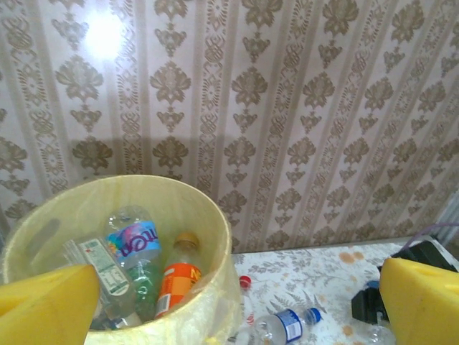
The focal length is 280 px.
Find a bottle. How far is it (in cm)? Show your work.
Location: (131, 237)
Endpoints: (120, 209), (157, 296)
Span in pixels = √((157 − 120)² + (296 − 209)²) = 95 px
Physical span ≈ 15.0 cm
Distance = focal length × physical span ÷ span in pixels = 280 × 15.0 ÷ 95 = 44.2 cm
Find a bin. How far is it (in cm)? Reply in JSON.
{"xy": [79, 211], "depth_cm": 42.5}
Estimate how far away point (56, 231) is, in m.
0.407
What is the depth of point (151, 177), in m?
0.463
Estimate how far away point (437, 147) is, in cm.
70.2
